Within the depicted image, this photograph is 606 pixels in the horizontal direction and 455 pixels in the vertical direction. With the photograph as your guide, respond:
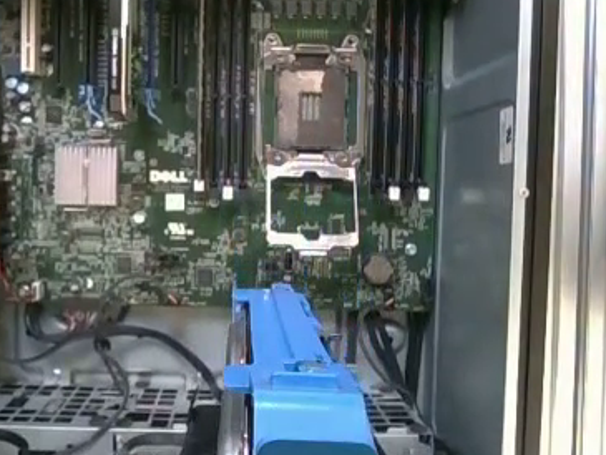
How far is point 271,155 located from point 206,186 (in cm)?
5.1

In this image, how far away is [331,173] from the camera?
46.9 cm

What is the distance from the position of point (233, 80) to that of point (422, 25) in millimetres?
139

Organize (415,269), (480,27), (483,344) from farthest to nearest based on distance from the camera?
(415,269) > (480,27) > (483,344)

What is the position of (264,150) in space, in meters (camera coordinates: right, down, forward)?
(-0.028, -0.055, 0.467)

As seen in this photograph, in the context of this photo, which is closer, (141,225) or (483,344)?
(483,344)

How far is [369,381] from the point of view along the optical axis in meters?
0.509

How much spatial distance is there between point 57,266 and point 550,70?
0.338 m

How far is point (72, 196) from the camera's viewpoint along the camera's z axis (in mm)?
451

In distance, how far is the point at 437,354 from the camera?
0.487m

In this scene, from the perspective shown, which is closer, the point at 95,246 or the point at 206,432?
the point at 206,432

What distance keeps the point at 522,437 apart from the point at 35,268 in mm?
332

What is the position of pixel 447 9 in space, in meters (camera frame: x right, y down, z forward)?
(0.101, -0.154, 0.479)

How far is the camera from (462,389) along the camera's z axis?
424mm

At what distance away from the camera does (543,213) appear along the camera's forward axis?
341mm

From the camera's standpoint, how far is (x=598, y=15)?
1.695 feet

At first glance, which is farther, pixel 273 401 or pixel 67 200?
pixel 67 200

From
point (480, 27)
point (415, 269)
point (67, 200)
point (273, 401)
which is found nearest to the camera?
point (273, 401)

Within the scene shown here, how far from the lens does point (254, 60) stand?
466 millimetres

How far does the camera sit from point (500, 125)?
0.383 metres

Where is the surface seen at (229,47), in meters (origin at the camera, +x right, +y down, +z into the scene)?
(-0.052, -0.127, 0.463)

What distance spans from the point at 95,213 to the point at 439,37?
27.5cm

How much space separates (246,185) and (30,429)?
0.216 metres
